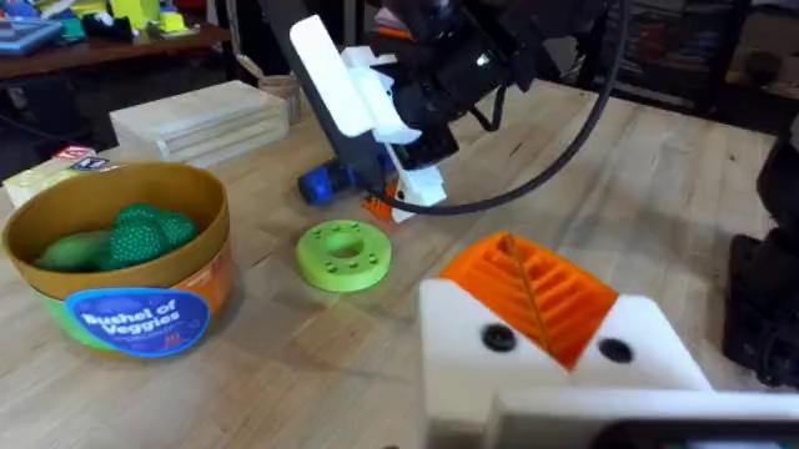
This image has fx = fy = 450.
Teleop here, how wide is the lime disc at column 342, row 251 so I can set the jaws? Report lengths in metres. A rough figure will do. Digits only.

0.09

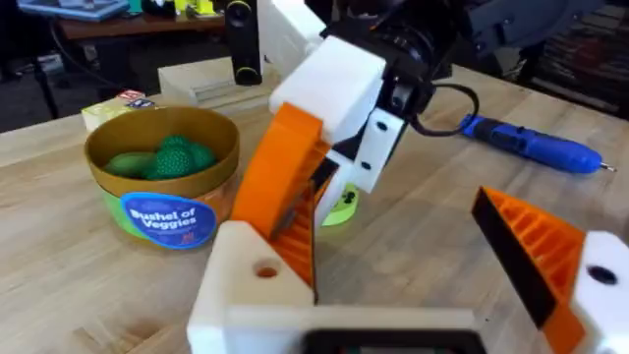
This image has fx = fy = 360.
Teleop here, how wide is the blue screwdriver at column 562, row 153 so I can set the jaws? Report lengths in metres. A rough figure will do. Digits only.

0.04

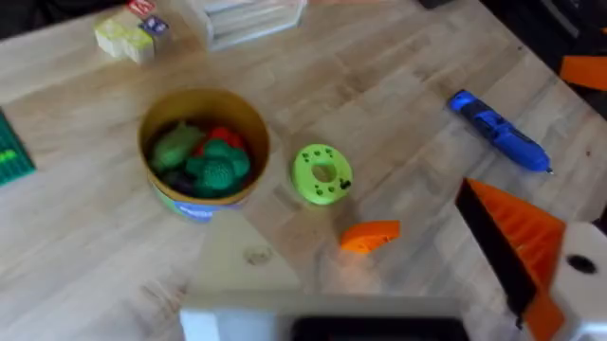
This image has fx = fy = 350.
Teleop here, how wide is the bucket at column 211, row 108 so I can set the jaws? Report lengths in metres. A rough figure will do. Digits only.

0.14

